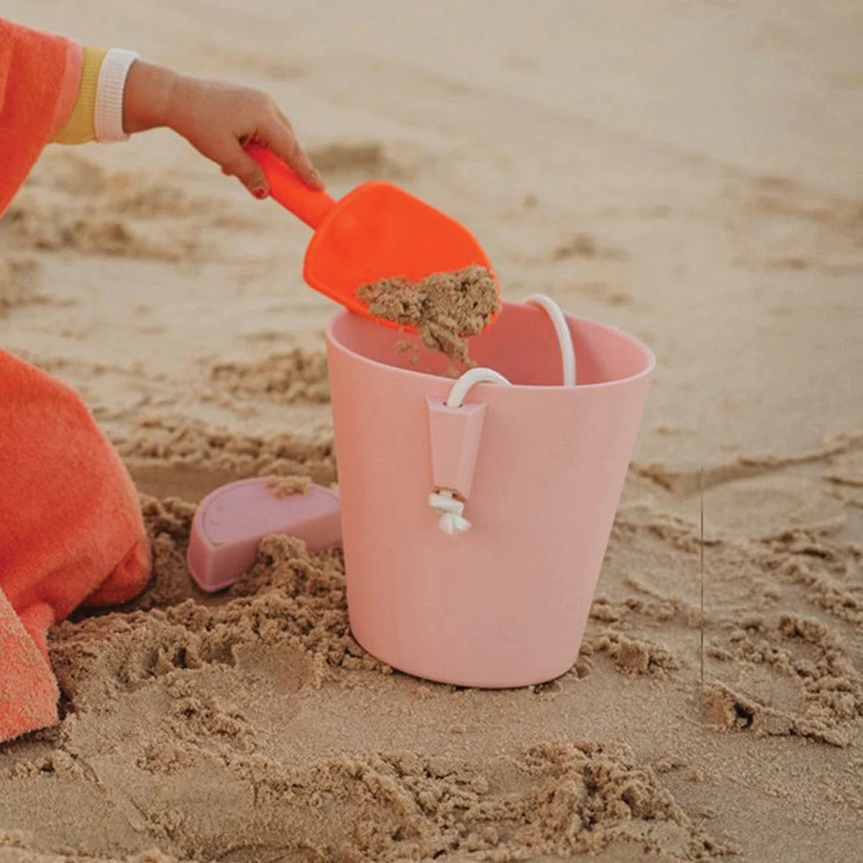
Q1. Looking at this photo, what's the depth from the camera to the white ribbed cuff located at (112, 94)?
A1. about 105.8 cm

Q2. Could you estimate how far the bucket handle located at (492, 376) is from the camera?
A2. about 96.2 cm

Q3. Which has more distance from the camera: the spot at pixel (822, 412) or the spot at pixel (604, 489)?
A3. the spot at pixel (822, 412)

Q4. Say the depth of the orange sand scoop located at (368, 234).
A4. about 108.3 cm

